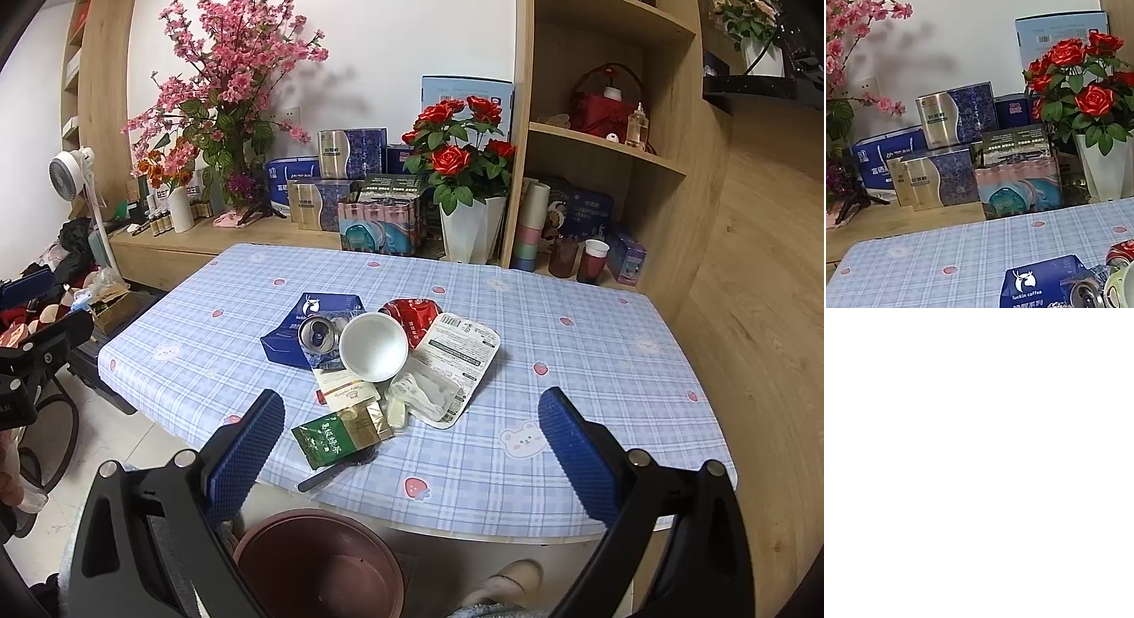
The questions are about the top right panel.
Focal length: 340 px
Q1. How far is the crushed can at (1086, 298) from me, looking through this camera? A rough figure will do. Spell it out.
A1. thirty-seven centimetres

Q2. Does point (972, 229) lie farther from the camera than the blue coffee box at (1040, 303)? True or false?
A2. true

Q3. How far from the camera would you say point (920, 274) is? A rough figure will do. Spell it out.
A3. sixty-four centimetres

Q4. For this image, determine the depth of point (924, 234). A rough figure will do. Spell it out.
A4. eighty-one centimetres

